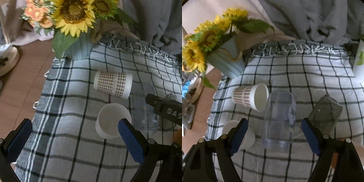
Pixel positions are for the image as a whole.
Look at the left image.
the checked paper cup at (113, 83) width:
59 millimetres
the plaid cloth at (69, 153) depth value:
202 millimetres
depth to the round tray at (9, 62):
341 millimetres
depth at the checked paper cup at (113, 83):
240 millimetres
camera range to the plain white cup at (112, 120):
182 millimetres
